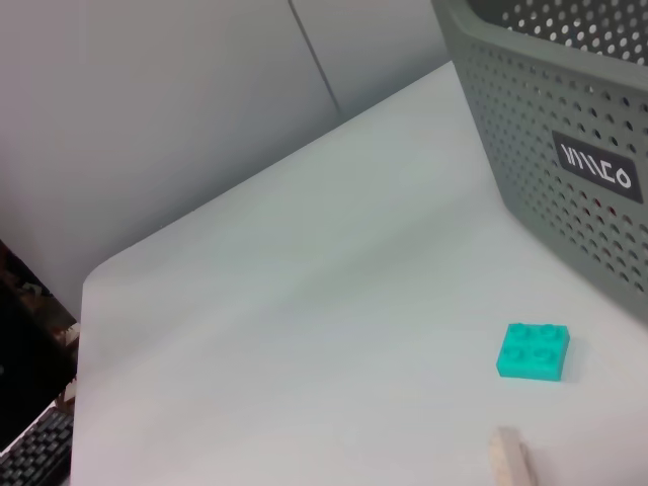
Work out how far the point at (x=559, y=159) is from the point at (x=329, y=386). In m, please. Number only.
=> 0.193
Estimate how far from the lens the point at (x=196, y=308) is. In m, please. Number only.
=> 0.529
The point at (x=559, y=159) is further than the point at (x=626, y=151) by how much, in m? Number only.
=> 0.054
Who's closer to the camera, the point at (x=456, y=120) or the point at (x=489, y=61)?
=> point at (x=489, y=61)
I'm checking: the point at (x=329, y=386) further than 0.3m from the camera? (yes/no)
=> yes
